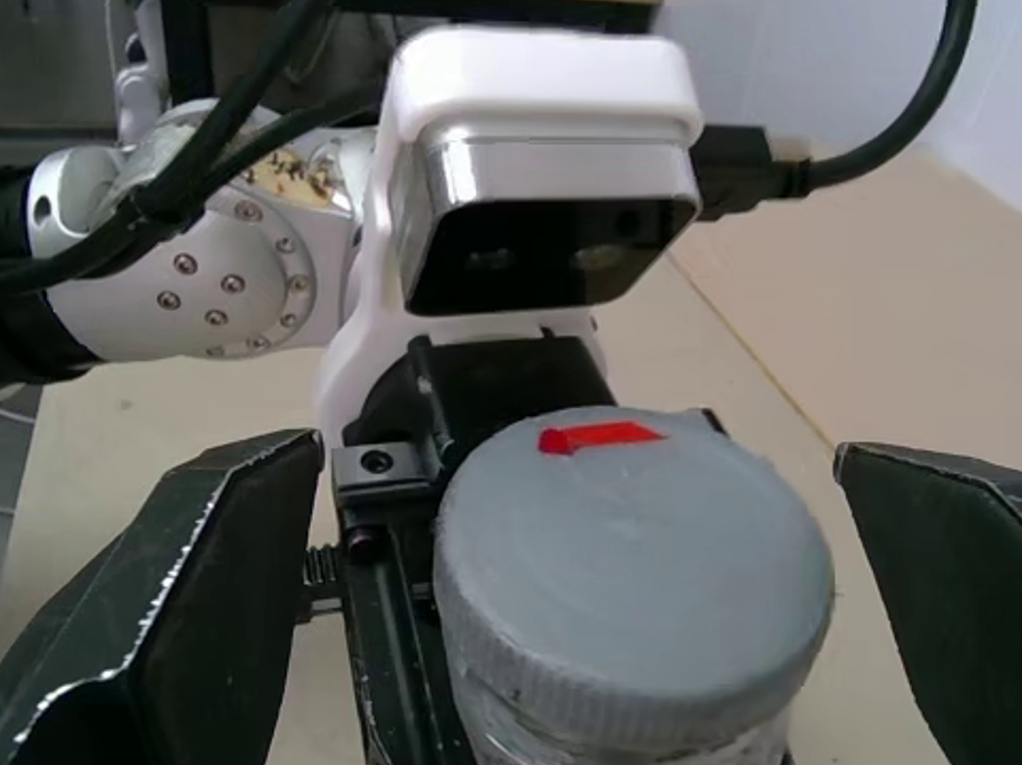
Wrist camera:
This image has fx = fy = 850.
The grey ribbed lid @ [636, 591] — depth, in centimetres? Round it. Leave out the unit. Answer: 9
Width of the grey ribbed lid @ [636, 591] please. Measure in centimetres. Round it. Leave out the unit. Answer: 4
